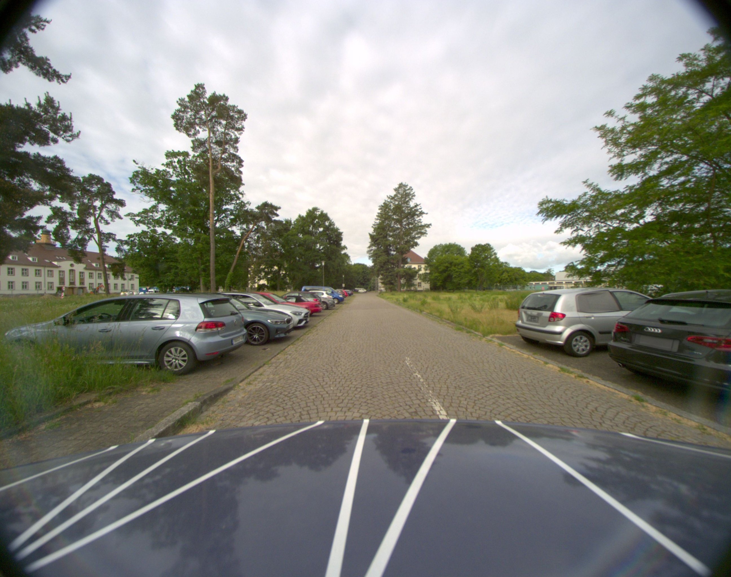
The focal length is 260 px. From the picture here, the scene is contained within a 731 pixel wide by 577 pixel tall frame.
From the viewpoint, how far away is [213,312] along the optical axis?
18.4ft

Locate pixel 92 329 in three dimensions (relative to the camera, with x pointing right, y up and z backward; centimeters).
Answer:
(-448, -62, -419)

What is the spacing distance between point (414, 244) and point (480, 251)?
51.3 feet

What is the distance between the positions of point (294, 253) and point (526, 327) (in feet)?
250

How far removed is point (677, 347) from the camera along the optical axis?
3.37 meters

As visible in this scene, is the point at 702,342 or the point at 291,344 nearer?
the point at 702,342

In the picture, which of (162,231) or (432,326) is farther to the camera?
(162,231)

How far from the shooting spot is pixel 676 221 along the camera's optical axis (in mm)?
8269

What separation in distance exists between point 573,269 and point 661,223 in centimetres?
267

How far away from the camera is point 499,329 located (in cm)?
892

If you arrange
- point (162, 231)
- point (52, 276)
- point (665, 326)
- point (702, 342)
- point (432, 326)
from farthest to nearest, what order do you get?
point (52, 276) → point (162, 231) → point (432, 326) → point (665, 326) → point (702, 342)

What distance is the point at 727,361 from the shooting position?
292 centimetres

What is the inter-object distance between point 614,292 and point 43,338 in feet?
41.0

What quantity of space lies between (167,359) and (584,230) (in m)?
12.8

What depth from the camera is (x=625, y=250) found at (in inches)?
304

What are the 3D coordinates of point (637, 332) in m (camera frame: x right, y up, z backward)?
(4.17, -0.63, -3.95)

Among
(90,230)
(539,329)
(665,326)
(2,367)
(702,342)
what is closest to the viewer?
(2,367)

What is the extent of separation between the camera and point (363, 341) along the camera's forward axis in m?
8.35

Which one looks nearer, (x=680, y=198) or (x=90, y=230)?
(x=680, y=198)

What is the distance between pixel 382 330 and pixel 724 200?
10428 millimetres

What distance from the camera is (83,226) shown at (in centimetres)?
4437

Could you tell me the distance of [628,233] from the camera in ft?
28.0

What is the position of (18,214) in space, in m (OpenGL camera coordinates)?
(-6.99, 1.55, -5.15)
